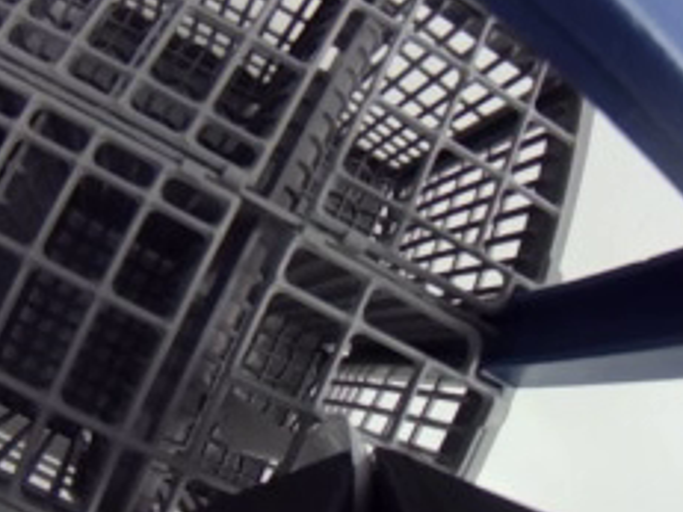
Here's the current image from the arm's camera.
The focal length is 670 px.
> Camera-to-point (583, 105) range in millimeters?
157 mm.
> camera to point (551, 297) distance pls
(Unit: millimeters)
118 mm.
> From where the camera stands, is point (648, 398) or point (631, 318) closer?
Point (631, 318).
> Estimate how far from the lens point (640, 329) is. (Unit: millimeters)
90 mm.
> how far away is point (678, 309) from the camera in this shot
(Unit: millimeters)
82 mm.
